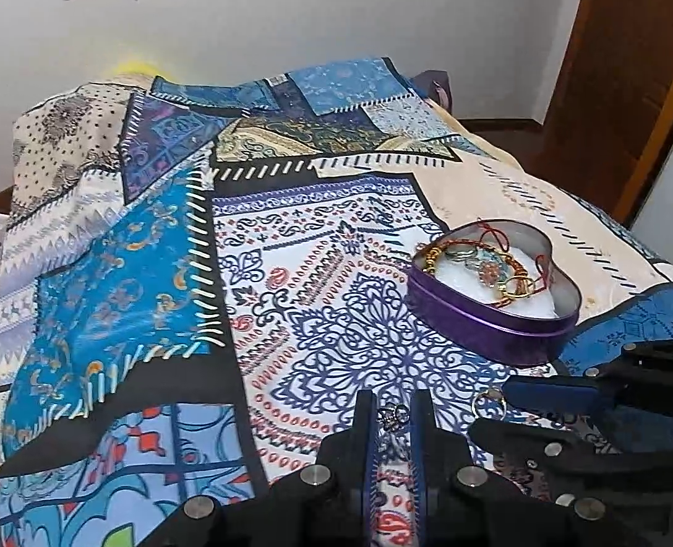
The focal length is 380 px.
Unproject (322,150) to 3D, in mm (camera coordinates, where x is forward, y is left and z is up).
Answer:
(325, 15, 109)

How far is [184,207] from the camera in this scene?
0.846 feet

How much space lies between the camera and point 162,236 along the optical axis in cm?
24.0

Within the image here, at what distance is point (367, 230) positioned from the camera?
274mm

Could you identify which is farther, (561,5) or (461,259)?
(561,5)

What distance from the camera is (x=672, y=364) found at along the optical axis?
0.386 feet

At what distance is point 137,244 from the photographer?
231mm

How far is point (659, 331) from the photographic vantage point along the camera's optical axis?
0.600 ft

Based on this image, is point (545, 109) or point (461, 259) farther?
point (545, 109)

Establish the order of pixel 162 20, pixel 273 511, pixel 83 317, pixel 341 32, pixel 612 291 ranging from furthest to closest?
1. pixel 341 32
2. pixel 162 20
3. pixel 612 291
4. pixel 83 317
5. pixel 273 511

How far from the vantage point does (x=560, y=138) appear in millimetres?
1804

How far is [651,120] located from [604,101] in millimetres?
301

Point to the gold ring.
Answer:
(485, 401)

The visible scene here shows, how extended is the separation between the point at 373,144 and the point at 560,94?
6.602 ft

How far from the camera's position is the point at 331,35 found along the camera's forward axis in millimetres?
1267

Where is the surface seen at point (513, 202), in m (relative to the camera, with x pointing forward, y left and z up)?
(0.311, -0.156, 0.066)

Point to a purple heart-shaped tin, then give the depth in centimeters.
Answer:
(495, 329), 18.3 centimeters

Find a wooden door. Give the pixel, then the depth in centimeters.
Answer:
(643,44), 109.0 centimeters

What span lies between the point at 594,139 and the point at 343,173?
76.22 inches

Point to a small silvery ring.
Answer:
[394, 417]

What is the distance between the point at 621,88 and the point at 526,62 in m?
0.547
